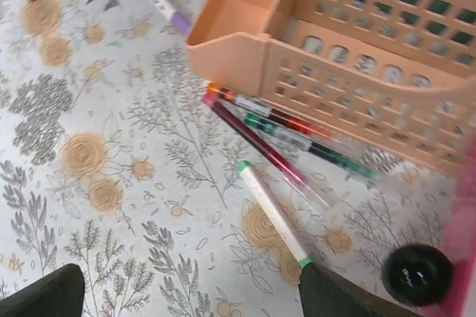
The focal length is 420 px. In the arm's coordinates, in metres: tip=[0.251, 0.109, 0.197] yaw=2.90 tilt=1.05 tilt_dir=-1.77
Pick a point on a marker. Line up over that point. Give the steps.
Marker: at (250, 176)
Spot straight below the gripper: (212, 286)
Error right in the image ≈ 0.032 m
Error up in the image ≈ 0.086 m
Image right, in the arm's axes = (cos(yaw), sin(yaw)) = (cos(2.90), sin(2.90)) = (-0.971, 0.239)
Image up, in the arm's axes = (-sin(yaw), cos(yaw)) = (-0.239, -0.971)
Move = error right × image right + error up × image up = 0.032 × (-0.971, 0.239) + 0.086 × (-0.239, -0.971) = (-0.052, -0.076) m
New position = tip + move = (0.251, 0.109) + (-0.052, -0.076) = (0.199, 0.033) m
Length of the move = √((-0.052)² + (-0.076)²) = 0.092 m
Already lined up (within 0.02 m)? 0.092 ≥ 0.02, so no
